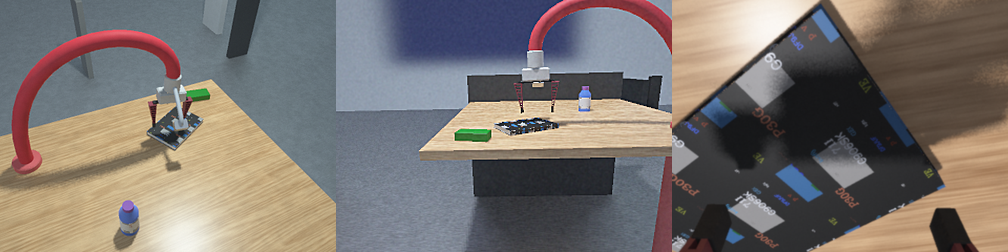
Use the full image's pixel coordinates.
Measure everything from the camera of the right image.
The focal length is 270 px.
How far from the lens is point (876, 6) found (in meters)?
0.13

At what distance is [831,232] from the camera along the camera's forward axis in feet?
0.62

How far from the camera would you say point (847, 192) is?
16.9 centimetres

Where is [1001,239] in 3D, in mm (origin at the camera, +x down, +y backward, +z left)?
(98, -232, -138)

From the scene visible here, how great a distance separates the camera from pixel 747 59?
13.6cm

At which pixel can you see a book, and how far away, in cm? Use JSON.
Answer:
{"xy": [779, 157], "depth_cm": 15.1}

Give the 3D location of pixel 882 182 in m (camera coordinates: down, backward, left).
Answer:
(0.035, -0.166, -0.026)

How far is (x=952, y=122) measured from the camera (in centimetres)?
16.5

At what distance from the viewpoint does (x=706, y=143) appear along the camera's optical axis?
0.14 m

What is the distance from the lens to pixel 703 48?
5.18 inches

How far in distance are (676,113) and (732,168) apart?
0.04 meters

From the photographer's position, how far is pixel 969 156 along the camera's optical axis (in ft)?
0.59
